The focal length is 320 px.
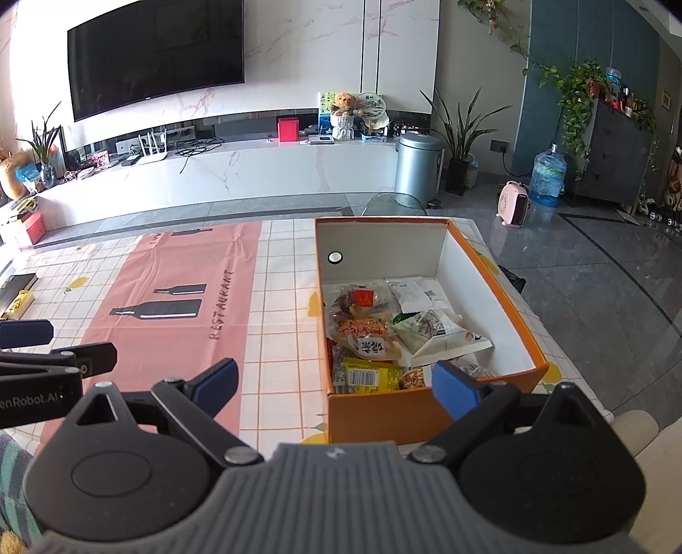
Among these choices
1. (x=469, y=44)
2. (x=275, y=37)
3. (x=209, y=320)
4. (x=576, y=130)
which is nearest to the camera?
(x=209, y=320)

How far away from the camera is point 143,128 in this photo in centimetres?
160.9

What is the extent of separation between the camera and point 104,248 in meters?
0.616

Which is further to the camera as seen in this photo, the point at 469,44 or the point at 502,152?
the point at 502,152

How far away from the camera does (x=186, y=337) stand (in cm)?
42.3

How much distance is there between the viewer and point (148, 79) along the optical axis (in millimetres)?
1350

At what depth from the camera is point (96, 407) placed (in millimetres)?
65

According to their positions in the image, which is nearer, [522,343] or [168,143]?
[522,343]

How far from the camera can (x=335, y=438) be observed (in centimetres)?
28.9

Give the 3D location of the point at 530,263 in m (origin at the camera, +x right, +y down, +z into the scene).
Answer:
(0.967, -0.119, 1.383)

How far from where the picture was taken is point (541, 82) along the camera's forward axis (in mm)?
1632

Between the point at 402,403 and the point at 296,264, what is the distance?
1.211 feet

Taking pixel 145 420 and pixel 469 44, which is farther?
pixel 469 44

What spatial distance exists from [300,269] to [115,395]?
19.56 inches

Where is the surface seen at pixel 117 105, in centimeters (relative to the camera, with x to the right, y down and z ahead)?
(-136.3, -113.2, 138.6)

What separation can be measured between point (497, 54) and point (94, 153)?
2947 millimetres

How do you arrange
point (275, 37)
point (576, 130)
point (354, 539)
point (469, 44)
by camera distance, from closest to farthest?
1. point (354, 539)
2. point (275, 37)
3. point (469, 44)
4. point (576, 130)

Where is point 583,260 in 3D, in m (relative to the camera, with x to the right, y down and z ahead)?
(1.424, -0.155, 1.441)

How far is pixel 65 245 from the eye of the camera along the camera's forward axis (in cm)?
143.6

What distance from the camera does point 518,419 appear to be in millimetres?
77

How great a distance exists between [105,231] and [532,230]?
2.600 meters

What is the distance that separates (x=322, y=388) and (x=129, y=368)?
0.274m

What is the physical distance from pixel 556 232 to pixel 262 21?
2234 mm
